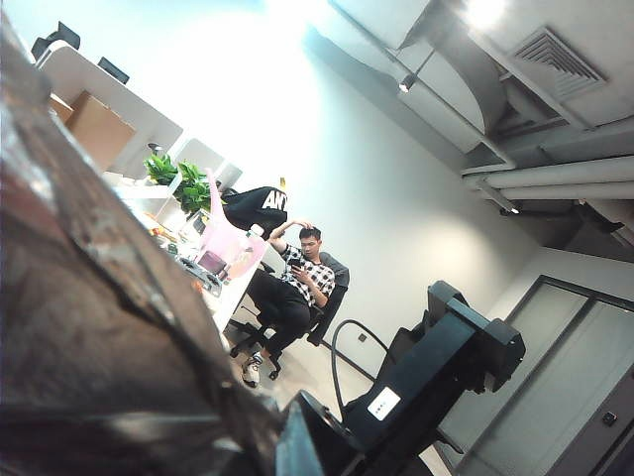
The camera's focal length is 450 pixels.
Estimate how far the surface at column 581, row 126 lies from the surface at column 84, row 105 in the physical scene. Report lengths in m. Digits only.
4.01
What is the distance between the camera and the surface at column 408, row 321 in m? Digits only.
5.44
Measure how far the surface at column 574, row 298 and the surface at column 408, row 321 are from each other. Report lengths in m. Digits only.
1.79
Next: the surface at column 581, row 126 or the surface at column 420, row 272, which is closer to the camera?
surface at column 581, row 126
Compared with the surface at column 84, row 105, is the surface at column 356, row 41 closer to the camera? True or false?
false
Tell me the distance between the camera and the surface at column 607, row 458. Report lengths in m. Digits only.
3.45
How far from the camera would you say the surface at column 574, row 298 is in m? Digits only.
4.81
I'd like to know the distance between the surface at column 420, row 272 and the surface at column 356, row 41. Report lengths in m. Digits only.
2.70
